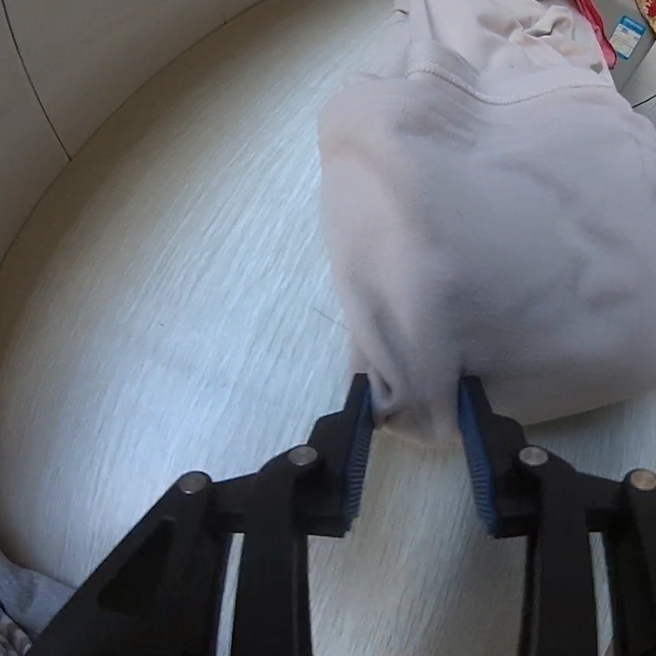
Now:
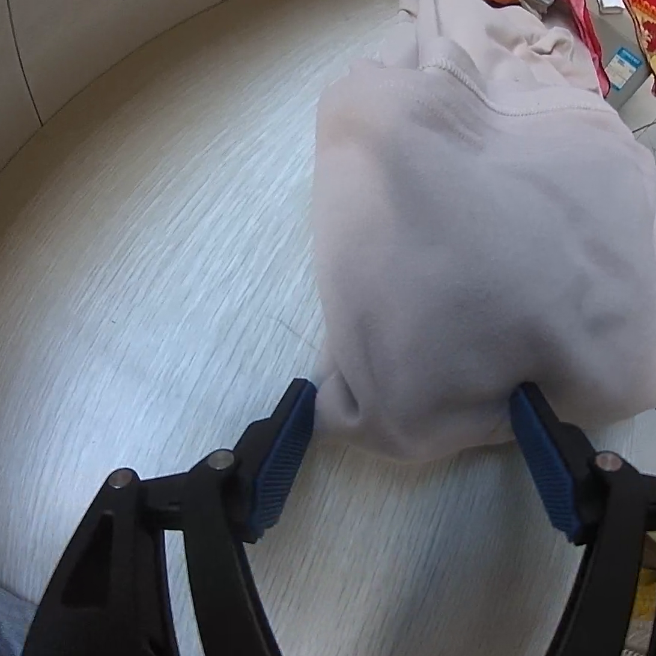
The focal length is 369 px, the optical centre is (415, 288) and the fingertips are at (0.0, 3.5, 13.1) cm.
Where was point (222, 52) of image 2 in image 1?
[231, 73]
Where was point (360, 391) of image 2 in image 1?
[391, 380]
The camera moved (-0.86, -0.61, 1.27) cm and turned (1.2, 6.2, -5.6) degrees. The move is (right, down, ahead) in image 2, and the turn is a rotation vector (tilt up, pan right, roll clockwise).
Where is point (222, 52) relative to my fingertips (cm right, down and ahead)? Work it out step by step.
In image 1: (231, 73)
Lens distortion: too large to triangulate
Depth ≈ 20.0 cm
Right of the camera ≈ -14.1 cm
Down from the camera ≈ -17.2 cm
From the fingertips = (right, down, depth) - fingertips = (-14.1, -17.2, 20.0) - (0.0, 3.5, 13.1) = (-14.1, -20.7, 6.9) cm
Between the fingers? no
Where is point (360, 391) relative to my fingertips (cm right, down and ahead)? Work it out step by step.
In image 1: (391, 380)
Lens distortion: too large to triangulate
Depth ≈ 11.2 cm
Right of the camera = (x - centre x) × depth / focal length = (360 - 415) × 11.2 / 369 = -1.7 cm
Down from the camera = (y - centre y) × depth / focal length = (391 - 288) × 11.2 / 369 = 3.1 cm
From the fingertips = (right, down, depth) - fingertips = (-1.7, 3.1, 11.2) - (0.0, 3.5, 13.1) = (-1.7, -0.4, -1.9) cm
Between the fingers? yes
